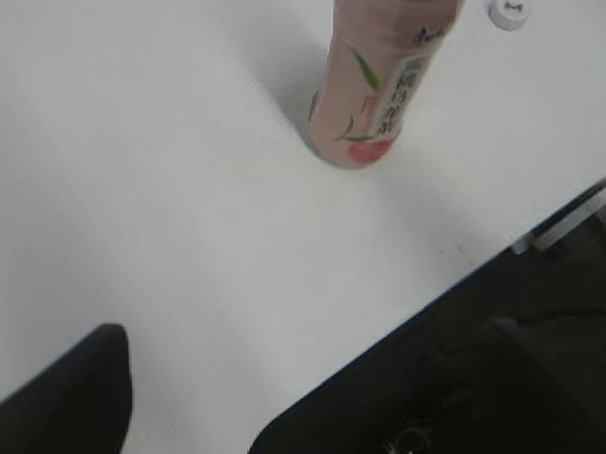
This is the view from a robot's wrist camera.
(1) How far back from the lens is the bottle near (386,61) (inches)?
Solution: About 11.2 in.
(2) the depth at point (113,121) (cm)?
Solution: About 40.6 cm.
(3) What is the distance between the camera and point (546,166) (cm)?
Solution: About 41.5 cm.
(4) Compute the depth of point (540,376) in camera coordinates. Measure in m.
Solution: About 0.096 m.
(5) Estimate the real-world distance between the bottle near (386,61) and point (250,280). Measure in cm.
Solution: About 16.4 cm.
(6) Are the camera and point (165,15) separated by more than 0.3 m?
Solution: Yes.
